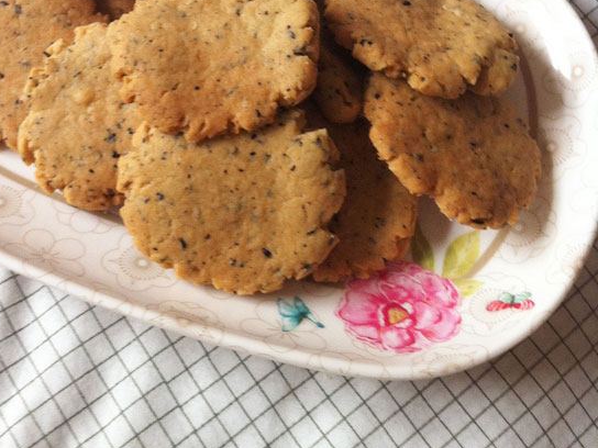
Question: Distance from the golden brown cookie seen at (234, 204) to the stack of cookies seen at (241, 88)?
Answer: 36 millimetres

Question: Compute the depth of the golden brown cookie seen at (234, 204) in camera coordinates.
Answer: 320 millimetres

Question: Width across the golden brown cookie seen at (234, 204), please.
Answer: 66 millimetres

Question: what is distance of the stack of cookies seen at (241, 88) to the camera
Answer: 321 millimetres

